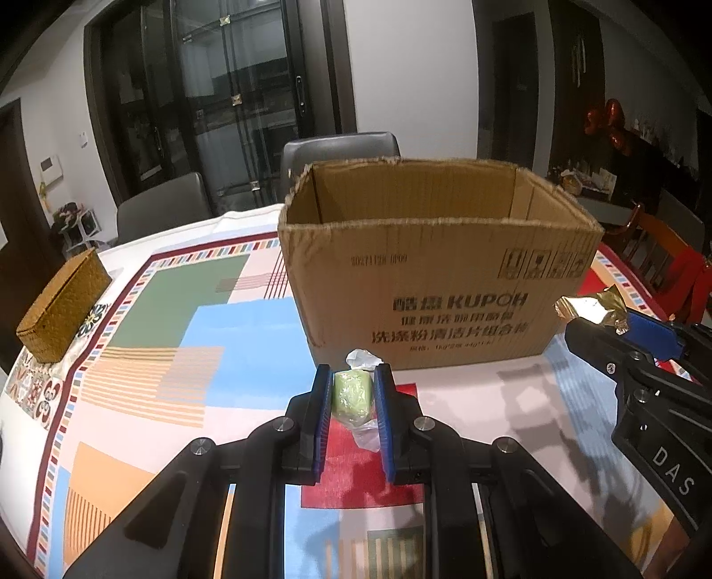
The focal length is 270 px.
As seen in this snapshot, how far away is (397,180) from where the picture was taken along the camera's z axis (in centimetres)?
25.9

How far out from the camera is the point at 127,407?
22.1 centimetres

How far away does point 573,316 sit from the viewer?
10.8cm

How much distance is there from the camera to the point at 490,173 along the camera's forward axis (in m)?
0.243

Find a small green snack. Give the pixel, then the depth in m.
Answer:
(352, 393), 0.112 m

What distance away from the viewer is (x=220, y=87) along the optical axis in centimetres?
94.8

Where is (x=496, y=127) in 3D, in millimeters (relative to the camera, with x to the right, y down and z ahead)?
(1735, -2113, 2466)

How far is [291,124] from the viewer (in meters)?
1.143

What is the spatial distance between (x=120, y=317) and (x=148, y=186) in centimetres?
175.9

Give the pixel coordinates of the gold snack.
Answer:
[592, 307]

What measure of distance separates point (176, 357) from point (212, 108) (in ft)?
4.629

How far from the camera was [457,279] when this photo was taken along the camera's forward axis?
0.541ft

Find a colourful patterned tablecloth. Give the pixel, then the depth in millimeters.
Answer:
(178,312), 338 millimeters

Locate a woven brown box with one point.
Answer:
(65, 307)

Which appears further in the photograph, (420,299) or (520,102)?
(520,102)

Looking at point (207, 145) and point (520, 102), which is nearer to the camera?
point (207, 145)

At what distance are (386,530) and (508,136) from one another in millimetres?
3446

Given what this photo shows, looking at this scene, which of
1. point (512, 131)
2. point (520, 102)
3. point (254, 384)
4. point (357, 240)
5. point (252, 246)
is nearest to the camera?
point (357, 240)

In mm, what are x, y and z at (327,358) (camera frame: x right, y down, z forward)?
(-21, 47, 229)

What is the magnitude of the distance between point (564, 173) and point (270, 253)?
2.376 meters

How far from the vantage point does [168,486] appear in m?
0.047

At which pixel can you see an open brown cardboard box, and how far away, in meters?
[438,267], 0.159 meters
